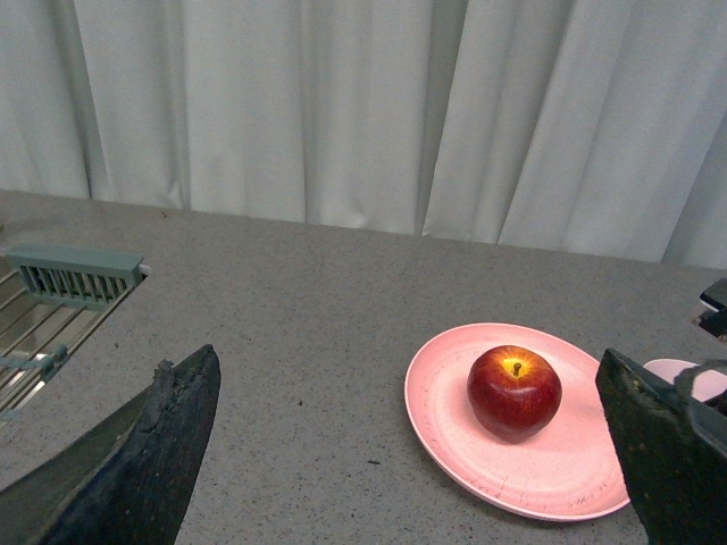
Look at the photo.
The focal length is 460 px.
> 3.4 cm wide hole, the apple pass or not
No.
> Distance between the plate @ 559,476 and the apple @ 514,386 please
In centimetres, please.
About 9.2 cm.
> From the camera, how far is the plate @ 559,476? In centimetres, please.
About 39.4 cm.
